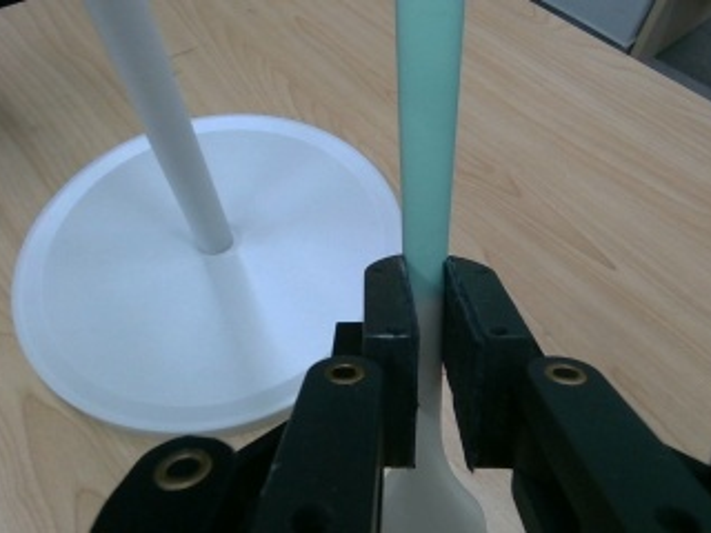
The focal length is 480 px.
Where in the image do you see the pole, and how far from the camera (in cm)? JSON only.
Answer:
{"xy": [156, 123], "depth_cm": 19.4}

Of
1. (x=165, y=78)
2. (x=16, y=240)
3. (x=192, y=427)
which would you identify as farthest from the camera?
(x=16, y=240)

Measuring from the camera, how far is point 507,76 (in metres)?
0.367

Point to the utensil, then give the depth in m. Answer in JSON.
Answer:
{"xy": [429, 109], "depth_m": 0.079}

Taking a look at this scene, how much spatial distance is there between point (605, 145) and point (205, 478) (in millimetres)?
347

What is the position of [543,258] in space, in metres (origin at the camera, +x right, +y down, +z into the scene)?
(0.109, -0.004, 0.274)

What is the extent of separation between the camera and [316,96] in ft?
1.162

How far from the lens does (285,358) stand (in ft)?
0.766

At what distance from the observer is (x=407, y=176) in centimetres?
8.8

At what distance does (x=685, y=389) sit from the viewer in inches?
9.06

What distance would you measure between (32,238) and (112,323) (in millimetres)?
78

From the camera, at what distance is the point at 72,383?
0.229 m

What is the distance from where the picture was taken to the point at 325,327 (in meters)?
0.241

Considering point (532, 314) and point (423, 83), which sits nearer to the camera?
point (423, 83)

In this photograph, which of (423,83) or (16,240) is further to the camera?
(16,240)

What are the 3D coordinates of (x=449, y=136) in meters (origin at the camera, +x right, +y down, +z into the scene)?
(0.016, -0.022, 0.082)

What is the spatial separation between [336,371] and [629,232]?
10.79 inches

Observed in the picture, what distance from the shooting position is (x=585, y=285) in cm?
26.3

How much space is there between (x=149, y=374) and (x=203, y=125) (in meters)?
0.170
